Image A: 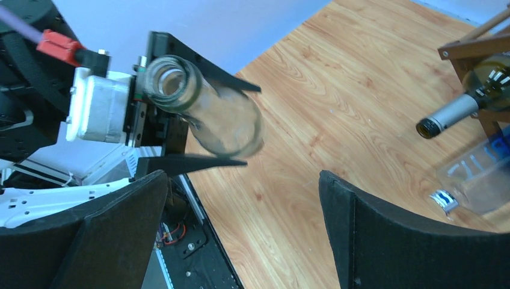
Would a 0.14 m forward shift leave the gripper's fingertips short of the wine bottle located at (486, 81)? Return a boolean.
True
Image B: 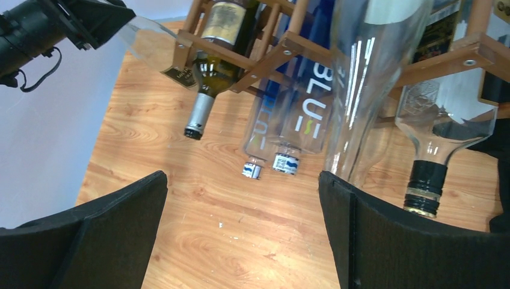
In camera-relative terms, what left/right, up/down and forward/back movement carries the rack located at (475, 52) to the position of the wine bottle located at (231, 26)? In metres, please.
0.19 m to the left, 0.10 m up, 0.19 m forward
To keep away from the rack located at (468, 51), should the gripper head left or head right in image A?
Left
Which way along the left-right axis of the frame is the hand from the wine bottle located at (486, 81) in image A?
Left
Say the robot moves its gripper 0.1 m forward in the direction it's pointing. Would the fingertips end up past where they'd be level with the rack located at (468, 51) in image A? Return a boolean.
False
